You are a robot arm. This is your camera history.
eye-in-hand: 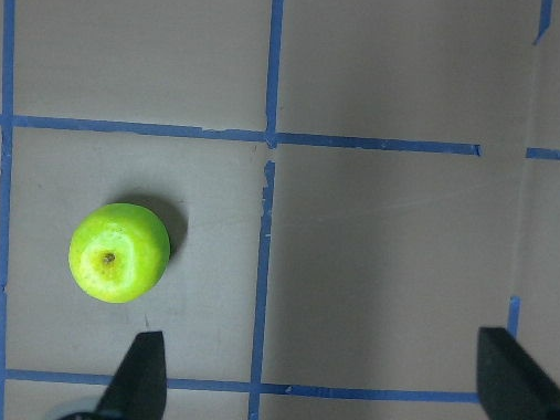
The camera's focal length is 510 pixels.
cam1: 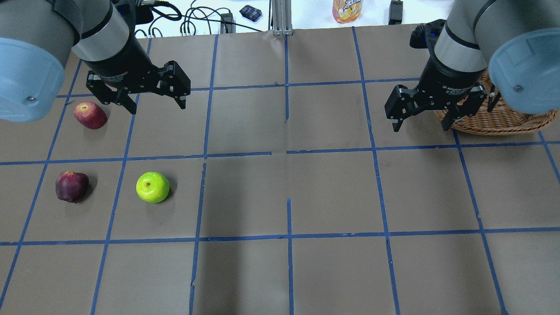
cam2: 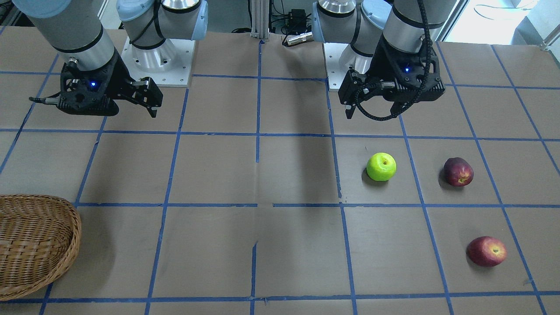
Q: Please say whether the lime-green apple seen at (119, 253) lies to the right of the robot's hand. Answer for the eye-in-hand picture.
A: nope
